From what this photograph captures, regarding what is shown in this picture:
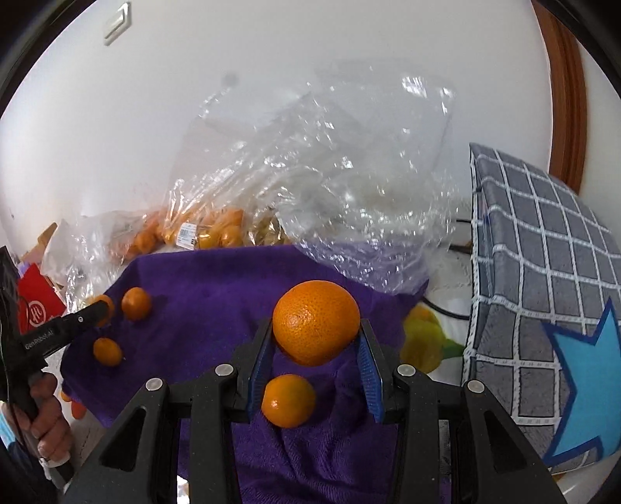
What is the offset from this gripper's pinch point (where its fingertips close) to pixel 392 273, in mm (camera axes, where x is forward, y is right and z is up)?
(38, 55, 30)

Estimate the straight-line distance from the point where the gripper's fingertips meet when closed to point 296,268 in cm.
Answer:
9.7

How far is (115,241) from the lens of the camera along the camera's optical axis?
11.99 inches

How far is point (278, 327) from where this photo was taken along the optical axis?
104mm

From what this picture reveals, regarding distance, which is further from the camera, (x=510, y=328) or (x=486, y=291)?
(x=486, y=291)

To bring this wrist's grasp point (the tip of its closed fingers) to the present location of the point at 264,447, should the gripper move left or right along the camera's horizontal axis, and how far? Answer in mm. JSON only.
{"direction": "left", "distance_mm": 32}

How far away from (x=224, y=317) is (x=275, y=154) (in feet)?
0.663

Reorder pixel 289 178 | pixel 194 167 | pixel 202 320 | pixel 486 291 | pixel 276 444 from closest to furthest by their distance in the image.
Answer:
pixel 276 444 < pixel 486 291 < pixel 202 320 < pixel 289 178 < pixel 194 167

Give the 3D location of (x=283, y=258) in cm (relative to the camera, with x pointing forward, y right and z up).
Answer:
(22.3, -3.0, 0.5)

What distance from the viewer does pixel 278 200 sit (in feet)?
0.860

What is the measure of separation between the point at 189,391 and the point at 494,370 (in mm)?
167

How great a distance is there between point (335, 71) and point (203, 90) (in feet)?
0.686

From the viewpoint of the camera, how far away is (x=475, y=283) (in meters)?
0.158

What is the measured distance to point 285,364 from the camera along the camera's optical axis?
164 millimetres

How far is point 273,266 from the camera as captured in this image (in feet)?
0.749

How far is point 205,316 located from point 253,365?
0.159 meters

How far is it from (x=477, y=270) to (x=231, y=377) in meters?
0.188

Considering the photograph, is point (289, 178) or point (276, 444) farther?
point (289, 178)

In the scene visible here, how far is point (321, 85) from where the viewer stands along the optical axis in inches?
10.64

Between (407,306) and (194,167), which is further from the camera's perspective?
(194,167)

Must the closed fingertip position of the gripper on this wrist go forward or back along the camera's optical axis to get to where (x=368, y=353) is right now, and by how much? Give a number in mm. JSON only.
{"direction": "back", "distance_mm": 39}

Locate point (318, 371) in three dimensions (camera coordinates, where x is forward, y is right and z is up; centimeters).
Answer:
(15.5, 0.3, -7.6)

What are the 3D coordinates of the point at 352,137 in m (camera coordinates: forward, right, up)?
(0.212, 0.038, 0.126)

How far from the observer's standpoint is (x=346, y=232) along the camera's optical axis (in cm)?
21.0

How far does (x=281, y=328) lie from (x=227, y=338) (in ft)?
0.371

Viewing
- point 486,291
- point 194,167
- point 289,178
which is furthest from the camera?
point 194,167

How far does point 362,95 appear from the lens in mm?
271
